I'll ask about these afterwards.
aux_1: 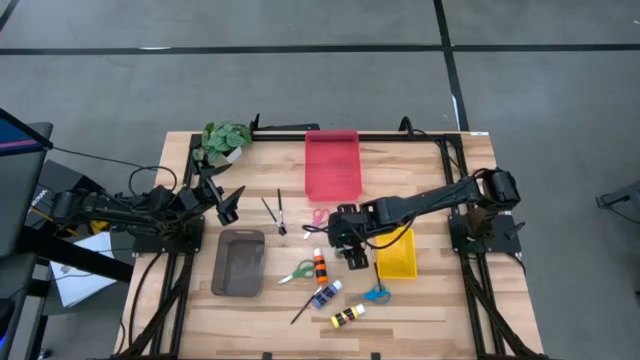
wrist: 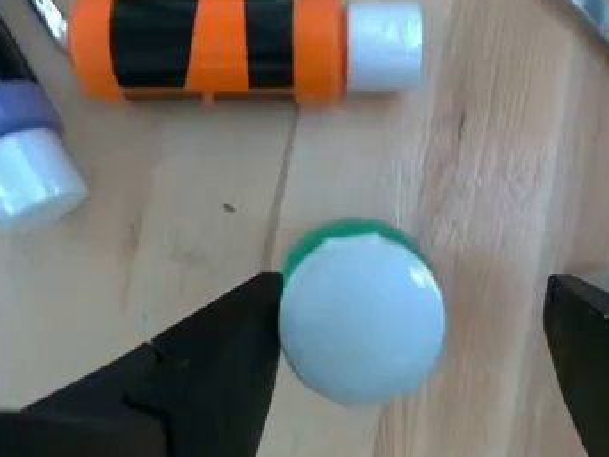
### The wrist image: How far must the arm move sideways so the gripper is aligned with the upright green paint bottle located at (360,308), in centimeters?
left: 1.1 centimetres

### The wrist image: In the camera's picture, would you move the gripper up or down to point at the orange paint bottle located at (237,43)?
up

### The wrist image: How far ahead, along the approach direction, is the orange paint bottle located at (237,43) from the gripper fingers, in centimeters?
7.2 centimetres

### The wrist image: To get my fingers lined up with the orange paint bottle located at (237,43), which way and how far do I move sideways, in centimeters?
left: 4.6 centimetres

